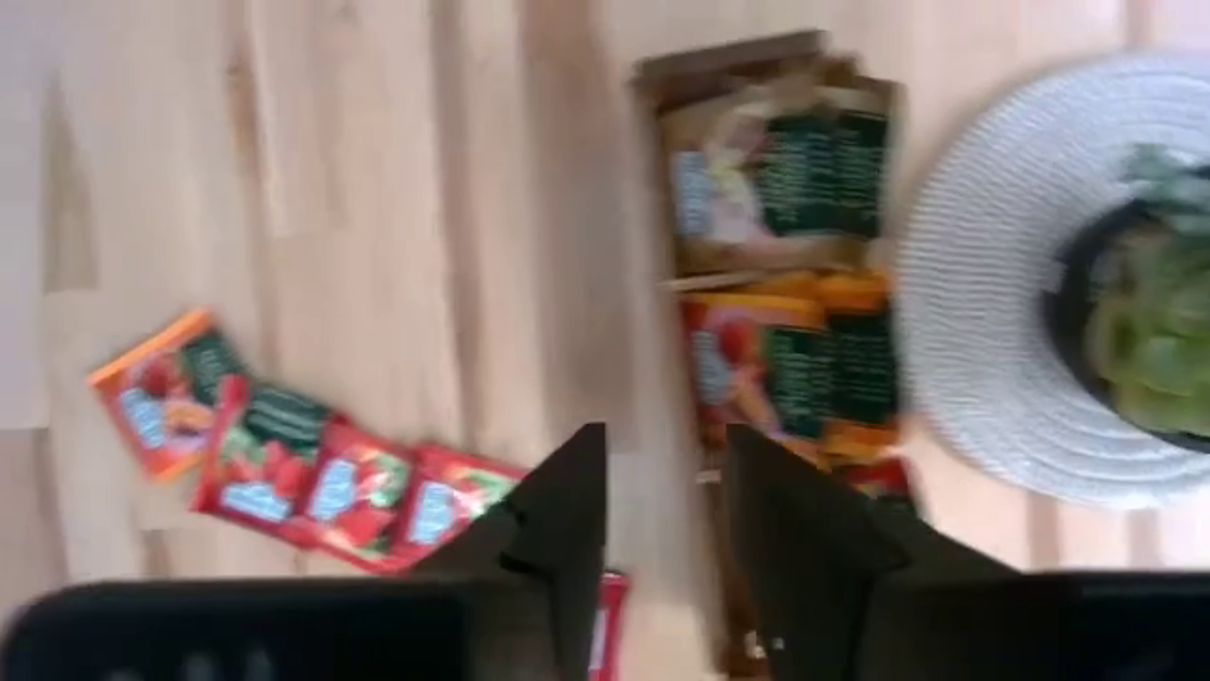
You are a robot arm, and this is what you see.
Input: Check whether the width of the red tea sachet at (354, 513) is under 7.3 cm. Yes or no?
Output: yes
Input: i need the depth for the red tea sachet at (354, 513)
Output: roughly 30.1 cm
